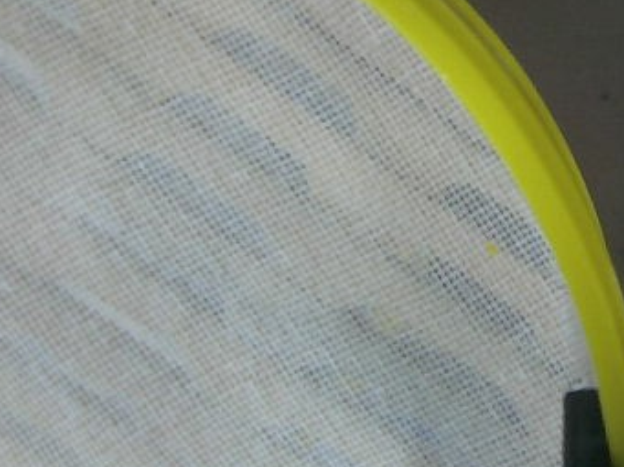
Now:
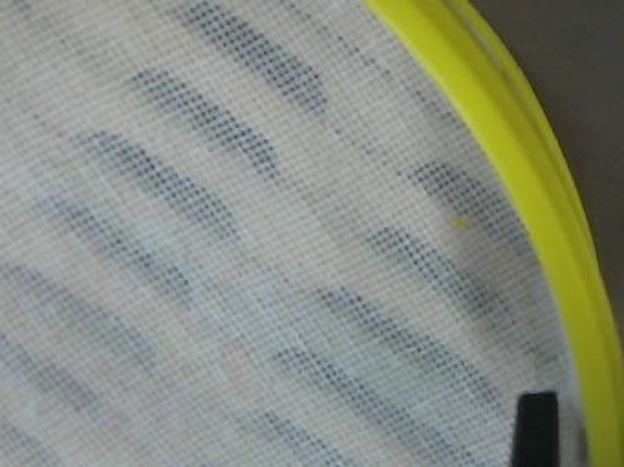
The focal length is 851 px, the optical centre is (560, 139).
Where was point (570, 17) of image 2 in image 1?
hidden
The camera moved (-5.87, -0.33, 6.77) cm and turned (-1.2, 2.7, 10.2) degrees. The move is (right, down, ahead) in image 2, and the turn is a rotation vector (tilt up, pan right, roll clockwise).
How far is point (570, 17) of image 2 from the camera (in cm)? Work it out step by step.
Match in image 1: hidden, so can't triangulate
Depth ≈ 24.2 cm
